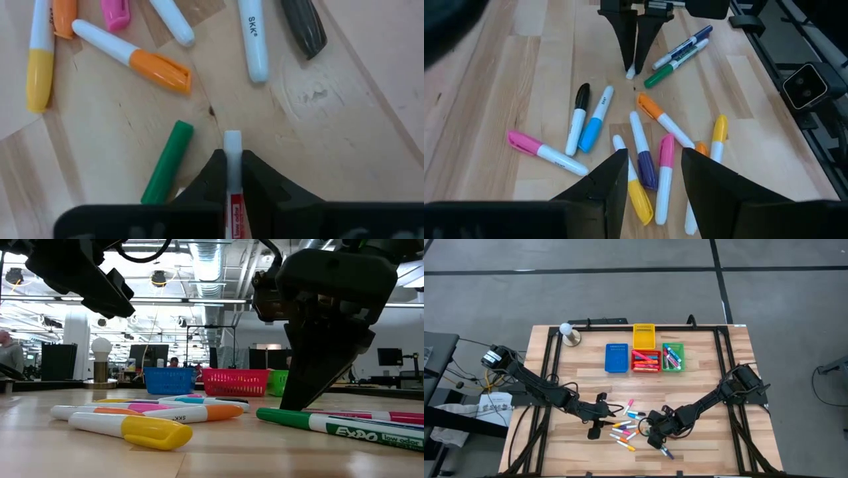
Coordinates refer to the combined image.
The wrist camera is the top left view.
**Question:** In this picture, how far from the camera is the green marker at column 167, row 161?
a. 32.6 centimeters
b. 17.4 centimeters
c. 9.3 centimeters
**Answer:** c. 9.3 centimeters

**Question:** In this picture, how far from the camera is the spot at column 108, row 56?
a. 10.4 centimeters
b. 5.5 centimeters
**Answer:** a. 10.4 centimeters

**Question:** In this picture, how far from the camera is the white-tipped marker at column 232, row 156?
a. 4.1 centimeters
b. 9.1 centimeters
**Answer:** b. 9.1 centimeters

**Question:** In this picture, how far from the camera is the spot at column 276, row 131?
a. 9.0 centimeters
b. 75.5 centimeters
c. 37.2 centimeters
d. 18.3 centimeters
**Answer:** a. 9.0 centimeters

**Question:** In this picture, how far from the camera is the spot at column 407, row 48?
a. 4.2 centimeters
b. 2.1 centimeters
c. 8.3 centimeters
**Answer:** c. 8.3 centimeters

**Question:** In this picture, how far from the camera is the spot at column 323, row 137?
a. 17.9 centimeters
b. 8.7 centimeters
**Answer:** b. 8.7 centimeters

